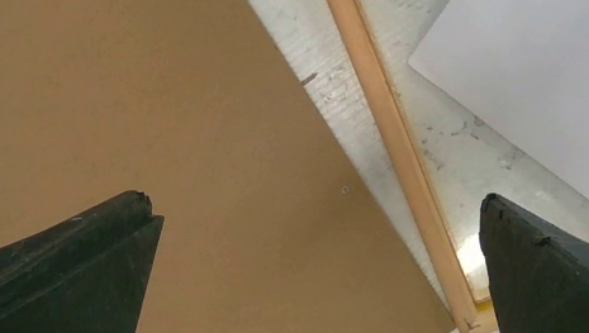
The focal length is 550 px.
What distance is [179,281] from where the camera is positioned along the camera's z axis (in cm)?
37.8

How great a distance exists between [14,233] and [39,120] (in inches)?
3.14

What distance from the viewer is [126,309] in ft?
0.438

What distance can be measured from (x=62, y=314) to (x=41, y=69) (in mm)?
314

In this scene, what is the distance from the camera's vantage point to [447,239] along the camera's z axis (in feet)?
1.145

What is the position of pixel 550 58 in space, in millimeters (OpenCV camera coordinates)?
(153, -64, 314)

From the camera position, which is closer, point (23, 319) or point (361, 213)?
point (23, 319)

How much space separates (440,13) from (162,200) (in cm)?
21.9

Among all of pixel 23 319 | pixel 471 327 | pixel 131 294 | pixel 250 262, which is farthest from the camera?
pixel 250 262

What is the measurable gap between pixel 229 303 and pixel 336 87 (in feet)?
0.524

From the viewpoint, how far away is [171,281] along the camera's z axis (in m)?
0.378

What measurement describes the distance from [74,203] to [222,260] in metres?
0.108

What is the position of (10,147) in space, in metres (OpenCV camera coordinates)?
(-0.192, -0.013, 0.384)

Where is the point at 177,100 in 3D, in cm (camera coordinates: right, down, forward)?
(-7.6, -4.4, 36.6)

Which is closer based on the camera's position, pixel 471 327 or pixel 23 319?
pixel 23 319

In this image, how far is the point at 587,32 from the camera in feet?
0.994

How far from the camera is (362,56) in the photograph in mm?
348

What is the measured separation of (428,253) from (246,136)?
0.141m

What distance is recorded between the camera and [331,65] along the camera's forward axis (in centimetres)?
35.2

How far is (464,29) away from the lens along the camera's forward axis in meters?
0.334

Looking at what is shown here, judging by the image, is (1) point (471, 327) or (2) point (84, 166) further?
(2) point (84, 166)

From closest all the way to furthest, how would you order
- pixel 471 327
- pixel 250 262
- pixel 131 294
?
pixel 131 294
pixel 471 327
pixel 250 262

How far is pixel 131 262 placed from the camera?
136mm
